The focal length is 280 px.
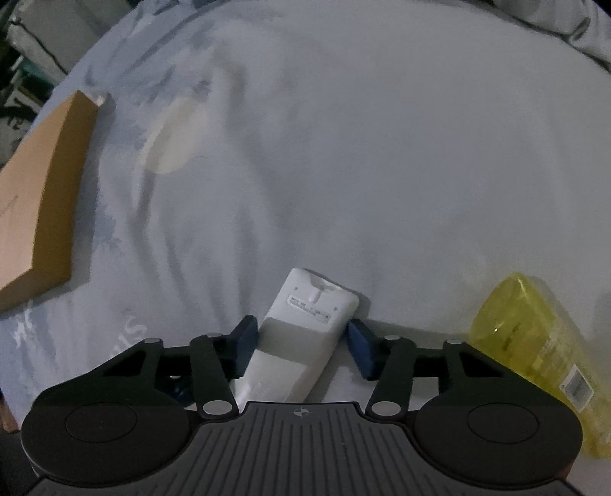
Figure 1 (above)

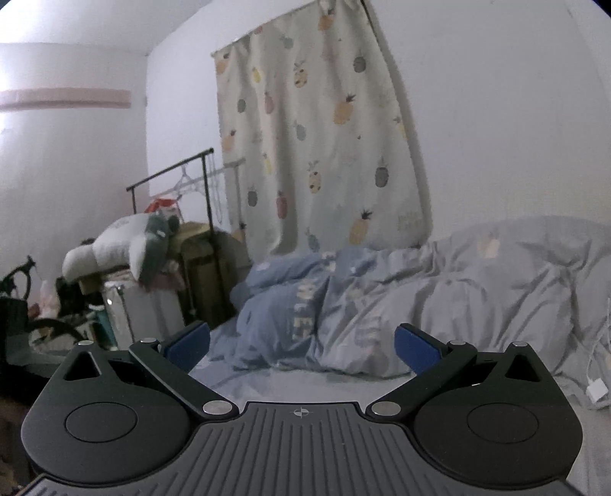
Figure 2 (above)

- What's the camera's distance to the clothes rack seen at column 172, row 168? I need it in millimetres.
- about 1713 mm
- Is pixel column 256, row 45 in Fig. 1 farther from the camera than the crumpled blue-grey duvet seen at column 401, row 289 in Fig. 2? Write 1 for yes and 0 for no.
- 0
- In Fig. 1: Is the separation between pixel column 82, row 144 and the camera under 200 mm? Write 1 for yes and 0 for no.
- 0
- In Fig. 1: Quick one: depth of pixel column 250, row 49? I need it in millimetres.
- about 235 mm
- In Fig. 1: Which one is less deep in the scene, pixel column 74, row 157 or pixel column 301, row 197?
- pixel column 301, row 197
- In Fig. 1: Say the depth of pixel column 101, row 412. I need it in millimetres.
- about 45 mm
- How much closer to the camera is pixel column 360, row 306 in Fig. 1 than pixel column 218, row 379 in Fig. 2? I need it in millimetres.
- 695 mm
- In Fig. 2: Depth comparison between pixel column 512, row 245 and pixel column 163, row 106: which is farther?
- pixel column 163, row 106
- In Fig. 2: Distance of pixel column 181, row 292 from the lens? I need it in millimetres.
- about 1516 mm
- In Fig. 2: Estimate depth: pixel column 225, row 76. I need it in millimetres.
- about 1541 mm
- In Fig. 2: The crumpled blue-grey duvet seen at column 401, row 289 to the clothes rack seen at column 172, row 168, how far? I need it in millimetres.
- about 1596 mm
